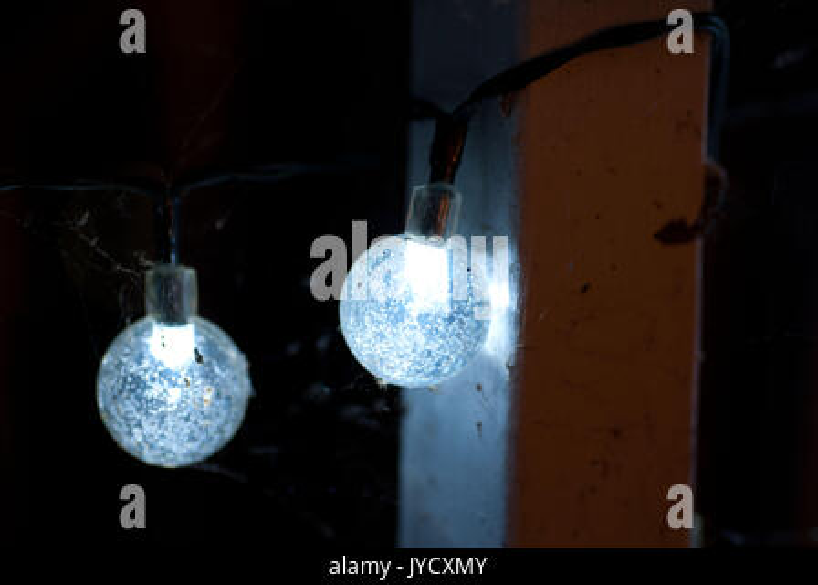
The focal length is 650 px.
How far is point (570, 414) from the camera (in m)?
0.117
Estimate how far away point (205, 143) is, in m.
0.148
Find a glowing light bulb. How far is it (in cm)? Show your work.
Pixel: (415, 306)
Edges: (400, 384), (437, 185)
Size in the image = sqrt((437 - 400)^2 + (384 - 185)^2) = 202 px
True size ≈ 3.1 cm
Depth = focal length * true size / size in the image = 650 * 3.1 / 202 = 10.0 cm
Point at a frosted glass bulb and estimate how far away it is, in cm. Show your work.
Pixel: (172, 379)
Edges: (172, 467), (174, 267)
Size in the image = sqrt((174 - 172)^2 + (467 - 267)^2) = 200 px
True size ≈ 3.2 cm
Depth = focal length * true size / size in the image = 650 * 3.2 / 200 = 10.4 cm
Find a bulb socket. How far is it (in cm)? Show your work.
Pixel: (170, 293)
Edges: (161, 264), (181, 324)
Size in the image = sqrt((181 - 161)^2 + (324 - 264)^2) = 63 px
True size ≈ 1.1 cm
Depth = focal length * true size / size in the image = 650 * 1.1 / 63 = 11.3 cm
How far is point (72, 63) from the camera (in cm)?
14.1
